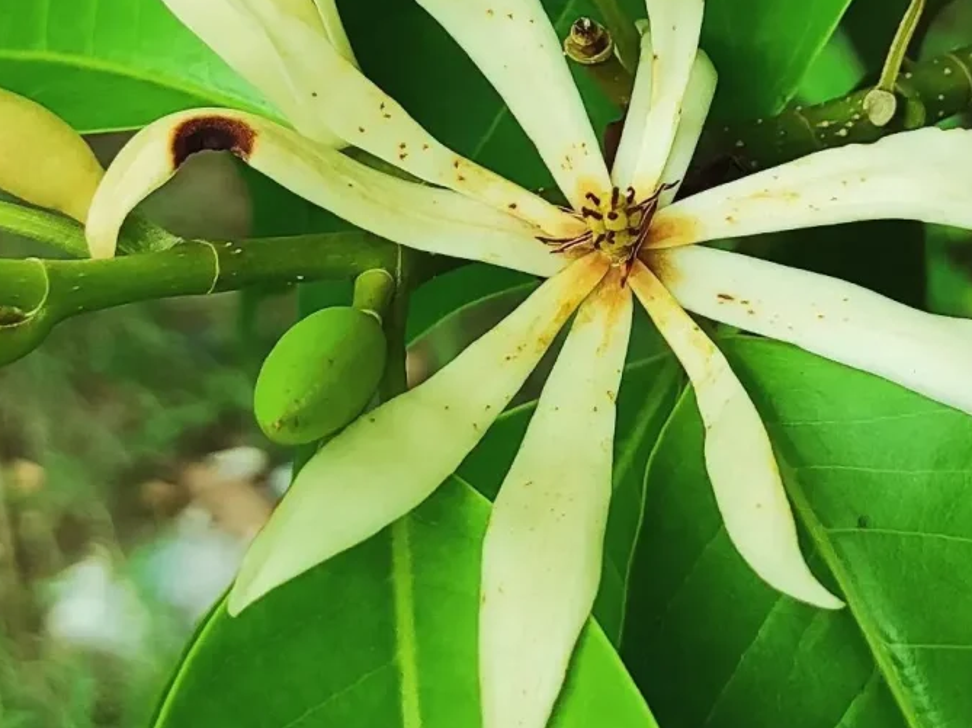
- Can u tell how long the small green fruit is
Answer in inches.
= 0.4
- Tell me the distance from the viewpoint to the unopened bud near <2, 138>. Answer in inches.
= 6.2
- Compute the depth of the magnolia flower near <606, 230> in camera coordinates. Answer in inches.
= 6.8
